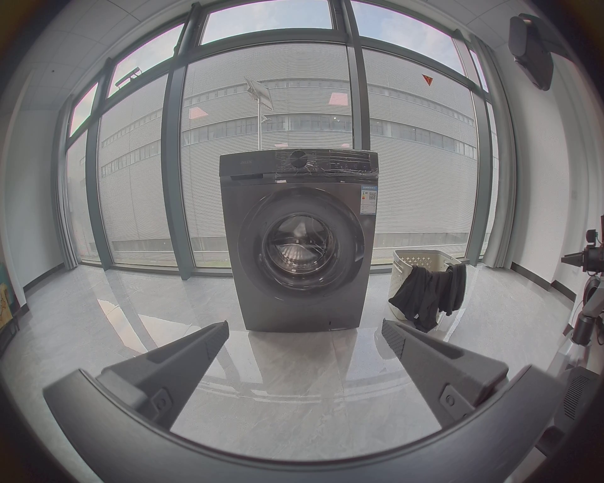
For the washing machine at (299, 210) to reach the white perforated plastic laundry basket at (435, 260), which depth direction relative to the camera is needed: farther or closer?
Answer: farther
Does the washing machine at (299, 210) have a width below 10 inches? Reply YES or NO.
Answer: NO
hey, in this photo is the washing machine at (299, 210) on the left or right side of the white perforated plastic laundry basket at (435, 260)?
Answer: left
